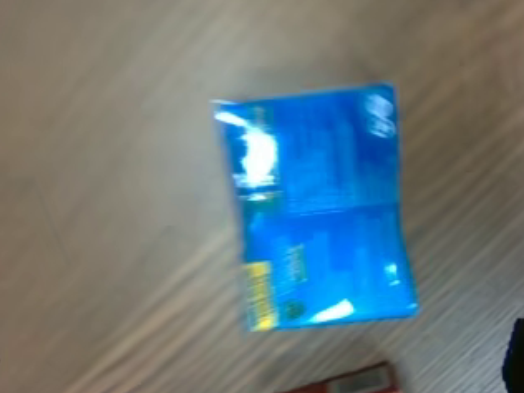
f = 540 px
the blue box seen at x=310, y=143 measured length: 10.9 centimeters
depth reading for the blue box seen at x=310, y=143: 25.2 centimeters
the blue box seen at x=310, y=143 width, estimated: 7.4 centimeters
